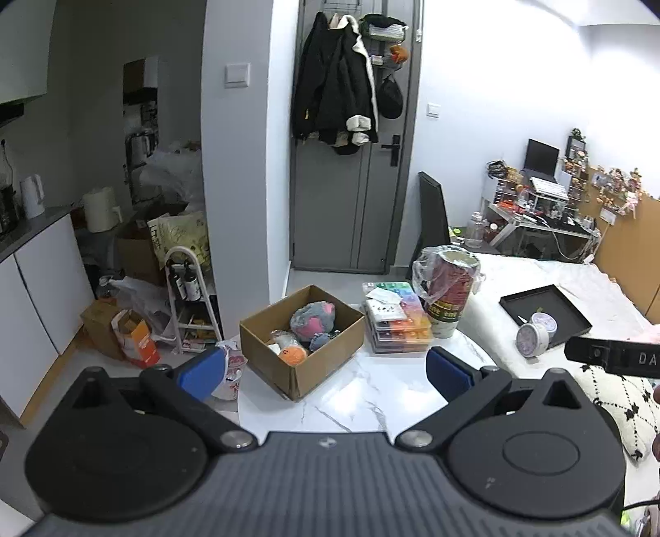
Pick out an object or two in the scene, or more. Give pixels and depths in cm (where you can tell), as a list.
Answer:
- open brown cardboard box [303, 351]
- round white marble-topped table [371, 397]: 54.2 cm
- loose clear plastic bag [427, 272]

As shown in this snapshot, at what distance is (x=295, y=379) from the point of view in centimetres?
48.4

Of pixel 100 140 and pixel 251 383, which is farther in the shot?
pixel 100 140

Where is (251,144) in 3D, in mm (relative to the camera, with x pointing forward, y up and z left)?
(985, 460, 264)

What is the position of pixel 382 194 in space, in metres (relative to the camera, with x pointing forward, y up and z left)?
(2.011, 0.552, -0.377)

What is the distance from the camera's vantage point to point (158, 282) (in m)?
1.569

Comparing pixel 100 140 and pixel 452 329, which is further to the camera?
pixel 100 140

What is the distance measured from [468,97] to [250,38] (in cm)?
153.0

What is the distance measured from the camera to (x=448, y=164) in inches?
74.23

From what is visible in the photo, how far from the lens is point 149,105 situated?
59.00 inches

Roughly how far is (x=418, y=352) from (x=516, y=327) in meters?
0.757

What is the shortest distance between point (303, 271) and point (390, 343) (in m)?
1.692

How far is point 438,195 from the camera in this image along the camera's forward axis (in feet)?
5.307

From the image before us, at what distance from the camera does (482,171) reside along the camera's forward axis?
189.0 cm

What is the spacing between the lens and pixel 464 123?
1.728m

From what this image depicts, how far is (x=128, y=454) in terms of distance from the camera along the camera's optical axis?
0.151 ft

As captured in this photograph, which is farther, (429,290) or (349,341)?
(429,290)

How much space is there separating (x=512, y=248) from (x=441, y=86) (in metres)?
1.269
